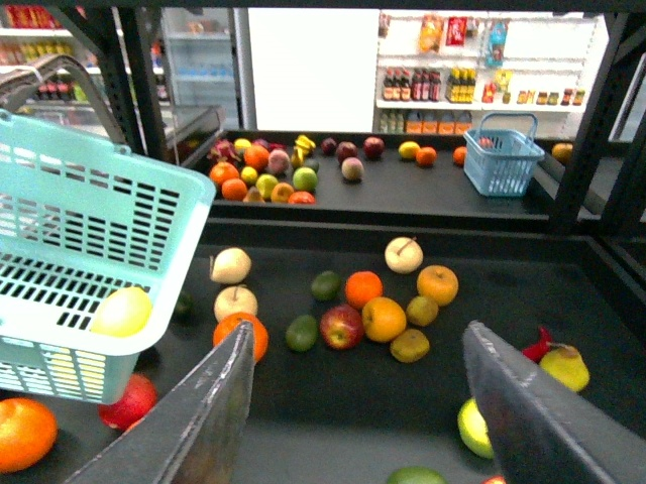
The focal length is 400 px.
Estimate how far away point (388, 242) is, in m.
1.03
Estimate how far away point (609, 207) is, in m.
1.07
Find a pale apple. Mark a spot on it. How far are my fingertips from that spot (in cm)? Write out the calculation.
Where the fingertips would meet: pixel (354, 336), depth ≈ 10.0 cm
Pale apple: pixel (404, 255), depth ≈ 94.0 cm
Ahead = object depth - fingertip depth = 94.0 - 10.0 = 84.0 cm
Right of the fingertips ≈ 18.1 cm
Down from the fingertips ≈ -0.1 cm
Distance = √(ahead² + right² + down²) = √(84.0² + 18.1² + (-0.1)²) = 85.9 cm
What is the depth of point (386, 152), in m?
1.77
